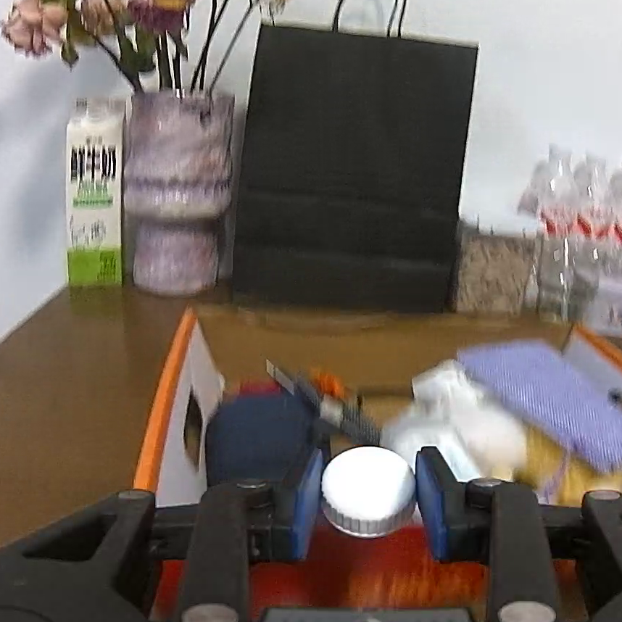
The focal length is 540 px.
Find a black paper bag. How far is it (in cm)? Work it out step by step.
Pixel: (354, 168)
Edge pixels: (240, 159), (461, 180)
Apparent size = √((461 - 240)² + (180 - 159)²) = 222 px
True size ≈ 25.5 cm
Distance = focal length × true size / apparent size = 540 × 25.5 / 222 = 62.0 cm
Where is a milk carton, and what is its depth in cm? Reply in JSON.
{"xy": [94, 190], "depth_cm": 58.4}
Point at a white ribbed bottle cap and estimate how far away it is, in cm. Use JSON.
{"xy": [368, 491], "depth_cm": 12.5}
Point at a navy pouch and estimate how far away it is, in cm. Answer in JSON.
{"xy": [259, 433], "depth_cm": 29.8}
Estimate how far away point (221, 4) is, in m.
0.486
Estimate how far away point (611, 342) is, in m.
0.646
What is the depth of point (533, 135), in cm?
70.7
